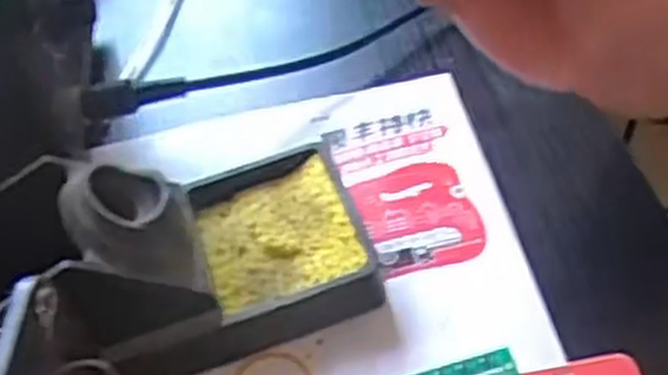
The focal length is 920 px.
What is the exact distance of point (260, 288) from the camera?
35.1 centimetres

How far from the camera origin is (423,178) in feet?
1.313

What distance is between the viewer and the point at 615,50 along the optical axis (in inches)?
11.12

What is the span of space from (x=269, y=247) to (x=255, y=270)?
11mm

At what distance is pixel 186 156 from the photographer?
44.0 centimetres

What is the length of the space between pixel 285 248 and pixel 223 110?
0.312ft

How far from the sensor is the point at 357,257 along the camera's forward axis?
13.64 inches

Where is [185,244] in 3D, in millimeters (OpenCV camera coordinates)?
(-53, 20, 327)

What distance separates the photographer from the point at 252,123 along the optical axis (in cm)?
43.5

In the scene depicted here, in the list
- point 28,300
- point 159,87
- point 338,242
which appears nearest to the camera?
point 28,300

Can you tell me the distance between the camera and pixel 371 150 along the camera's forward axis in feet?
1.354

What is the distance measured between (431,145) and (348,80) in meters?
0.056

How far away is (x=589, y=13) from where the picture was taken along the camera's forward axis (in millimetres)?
265

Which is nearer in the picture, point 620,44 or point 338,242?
point 620,44

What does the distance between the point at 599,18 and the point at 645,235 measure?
22.0 centimetres

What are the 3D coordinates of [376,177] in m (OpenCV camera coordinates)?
(0.019, -0.004, 0.403)

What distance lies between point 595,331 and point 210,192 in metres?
0.218

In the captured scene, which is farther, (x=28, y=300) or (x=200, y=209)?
(x=200, y=209)

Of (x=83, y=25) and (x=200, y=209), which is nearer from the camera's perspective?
(x=200, y=209)

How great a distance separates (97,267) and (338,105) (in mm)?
168

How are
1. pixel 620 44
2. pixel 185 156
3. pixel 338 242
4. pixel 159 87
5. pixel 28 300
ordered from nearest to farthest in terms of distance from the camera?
1. pixel 28 300
2. pixel 620 44
3. pixel 338 242
4. pixel 159 87
5. pixel 185 156

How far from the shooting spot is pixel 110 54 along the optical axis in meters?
0.495

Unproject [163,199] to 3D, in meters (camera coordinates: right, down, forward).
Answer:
(-0.058, 0.004, 0.313)
